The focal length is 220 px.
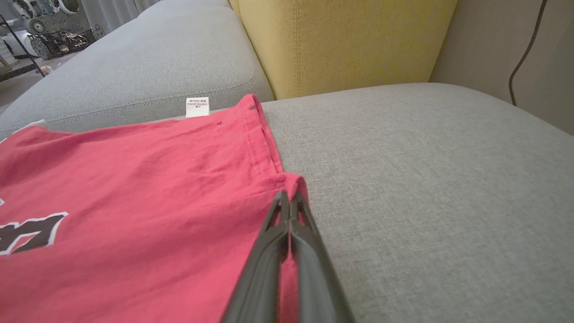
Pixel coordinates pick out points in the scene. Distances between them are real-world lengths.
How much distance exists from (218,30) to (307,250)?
2.804 ft

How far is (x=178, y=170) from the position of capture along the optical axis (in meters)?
0.169

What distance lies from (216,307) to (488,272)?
0.141m

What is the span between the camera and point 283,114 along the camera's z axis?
25.2 cm

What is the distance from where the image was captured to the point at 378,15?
33.3 cm

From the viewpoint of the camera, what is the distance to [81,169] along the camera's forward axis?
177 millimetres

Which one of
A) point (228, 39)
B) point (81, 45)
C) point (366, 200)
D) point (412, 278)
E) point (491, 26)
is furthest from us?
point (81, 45)

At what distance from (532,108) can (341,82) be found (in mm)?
288

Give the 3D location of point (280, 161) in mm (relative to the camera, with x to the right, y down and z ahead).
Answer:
(-6, -15, 174)

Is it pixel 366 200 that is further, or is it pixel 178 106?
pixel 178 106

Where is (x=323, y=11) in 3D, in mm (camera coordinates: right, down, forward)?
(52, -247, 319)

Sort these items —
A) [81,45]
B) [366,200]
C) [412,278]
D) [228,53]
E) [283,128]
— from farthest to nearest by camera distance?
[81,45] → [228,53] → [283,128] → [366,200] → [412,278]

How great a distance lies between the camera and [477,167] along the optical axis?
17.5 cm

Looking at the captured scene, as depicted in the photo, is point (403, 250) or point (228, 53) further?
point (228, 53)

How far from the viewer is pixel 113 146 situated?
0.197m

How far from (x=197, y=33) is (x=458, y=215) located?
0.799m

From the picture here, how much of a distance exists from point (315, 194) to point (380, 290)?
2.74 inches

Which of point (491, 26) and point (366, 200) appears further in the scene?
point (491, 26)

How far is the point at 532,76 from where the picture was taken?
0.941ft

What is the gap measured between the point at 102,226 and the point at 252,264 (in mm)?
121

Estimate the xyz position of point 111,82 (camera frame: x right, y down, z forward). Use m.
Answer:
(-0.346, -0.192, 0.422)

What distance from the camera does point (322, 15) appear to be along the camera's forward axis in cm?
32.2

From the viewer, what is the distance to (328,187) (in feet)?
0.528
